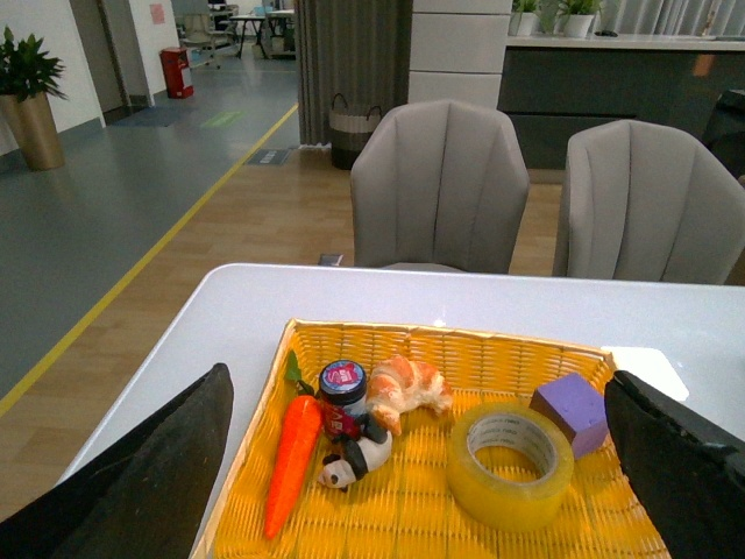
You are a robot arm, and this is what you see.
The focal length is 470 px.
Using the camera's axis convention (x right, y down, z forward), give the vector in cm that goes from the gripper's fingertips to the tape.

10.5, 16.3, 28.5

